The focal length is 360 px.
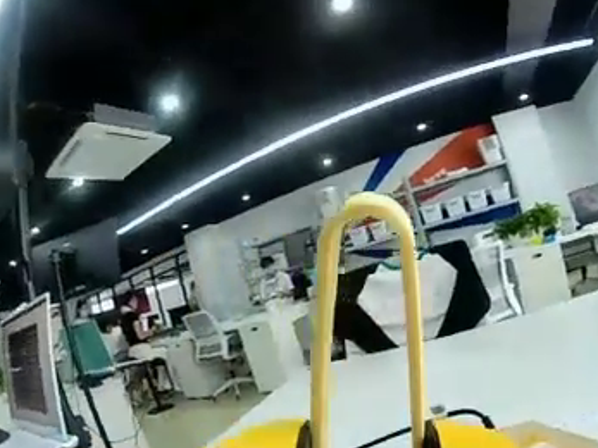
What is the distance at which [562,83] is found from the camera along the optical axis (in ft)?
12.132

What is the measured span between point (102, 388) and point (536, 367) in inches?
75.67

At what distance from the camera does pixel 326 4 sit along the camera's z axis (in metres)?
2.405

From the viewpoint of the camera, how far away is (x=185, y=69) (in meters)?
2.808

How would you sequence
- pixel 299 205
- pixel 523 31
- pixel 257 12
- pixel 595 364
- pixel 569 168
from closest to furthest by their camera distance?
pixel 595 364
pixel 257 12
pixel 523 31
pixel 569 168
pixel 299 205

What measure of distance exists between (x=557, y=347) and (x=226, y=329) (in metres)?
3.310

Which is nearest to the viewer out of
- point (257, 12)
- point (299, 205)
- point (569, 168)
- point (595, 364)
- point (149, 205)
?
point (595, 364)

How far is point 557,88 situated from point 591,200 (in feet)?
8.403

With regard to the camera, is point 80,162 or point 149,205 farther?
point 149,205

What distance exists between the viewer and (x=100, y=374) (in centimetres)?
148.1

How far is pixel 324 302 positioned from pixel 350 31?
3.188 m

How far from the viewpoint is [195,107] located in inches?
133.85

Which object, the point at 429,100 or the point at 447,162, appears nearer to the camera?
the point at 429,100

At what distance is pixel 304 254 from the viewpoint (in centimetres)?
397.2

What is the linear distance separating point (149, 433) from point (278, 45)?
364.7 cm

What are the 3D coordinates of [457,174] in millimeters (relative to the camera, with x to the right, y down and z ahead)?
(2094, -694, 4510)

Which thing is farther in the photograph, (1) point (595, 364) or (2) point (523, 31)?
(2) point (523, 31)

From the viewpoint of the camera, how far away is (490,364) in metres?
0.589

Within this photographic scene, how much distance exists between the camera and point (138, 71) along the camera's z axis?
2.606 meters

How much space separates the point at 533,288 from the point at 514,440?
7.766ft

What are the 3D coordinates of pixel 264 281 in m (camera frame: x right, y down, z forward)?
(-0.468, 0.756, 4.784)

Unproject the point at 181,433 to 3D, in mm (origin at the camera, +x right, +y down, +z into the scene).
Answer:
(-1104, 1759, 2671)

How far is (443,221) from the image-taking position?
4519mm
